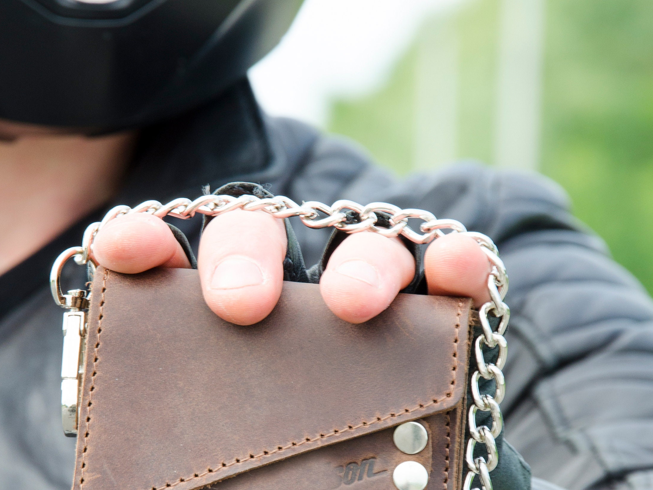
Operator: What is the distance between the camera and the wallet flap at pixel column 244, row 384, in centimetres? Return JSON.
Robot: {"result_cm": 38.6}
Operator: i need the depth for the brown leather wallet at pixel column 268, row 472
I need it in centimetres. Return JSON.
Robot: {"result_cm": 38.7}
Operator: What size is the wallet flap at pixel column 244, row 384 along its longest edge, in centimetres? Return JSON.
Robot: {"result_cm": 10.3}
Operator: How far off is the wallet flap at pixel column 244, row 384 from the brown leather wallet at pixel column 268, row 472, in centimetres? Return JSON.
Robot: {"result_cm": 2.4}
